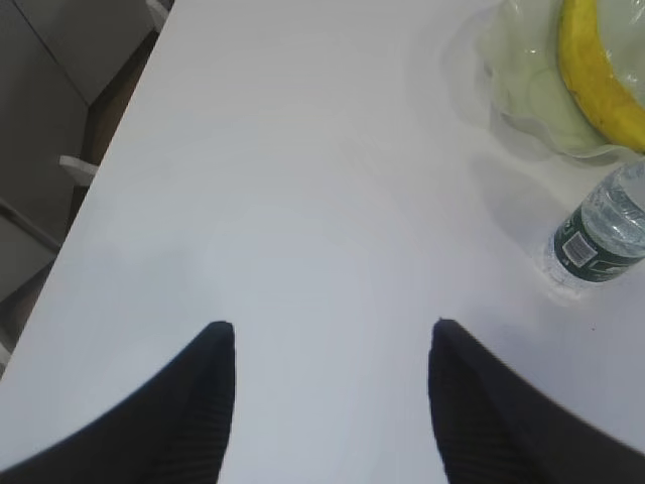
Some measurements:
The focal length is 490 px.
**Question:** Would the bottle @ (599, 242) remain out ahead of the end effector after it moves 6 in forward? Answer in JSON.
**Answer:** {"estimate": true}

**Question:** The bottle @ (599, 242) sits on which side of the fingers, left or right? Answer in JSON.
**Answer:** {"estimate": "right"}

